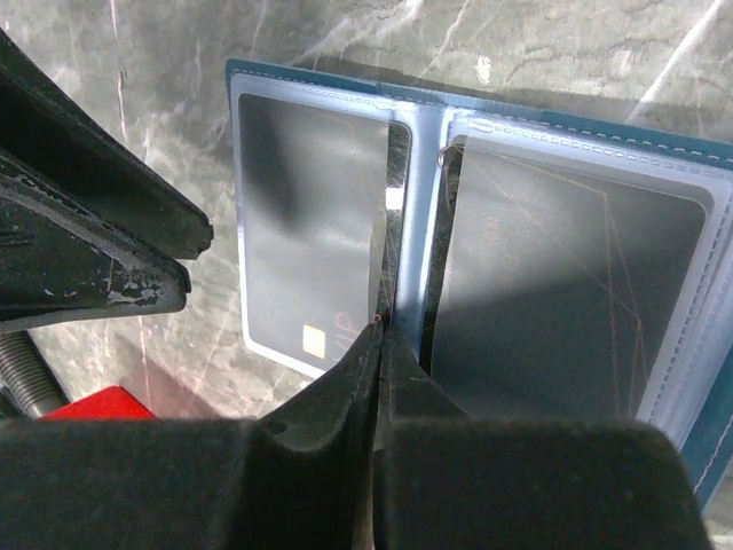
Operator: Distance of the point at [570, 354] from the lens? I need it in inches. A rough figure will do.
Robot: 4 in
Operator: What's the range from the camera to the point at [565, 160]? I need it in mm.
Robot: 92 mm
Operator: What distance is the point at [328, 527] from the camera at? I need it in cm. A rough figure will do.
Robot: 6 cm
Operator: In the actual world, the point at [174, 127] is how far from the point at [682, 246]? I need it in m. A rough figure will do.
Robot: 0.18 m
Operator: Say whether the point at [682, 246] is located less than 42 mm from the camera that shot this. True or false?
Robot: False
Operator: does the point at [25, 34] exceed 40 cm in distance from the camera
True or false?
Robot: False
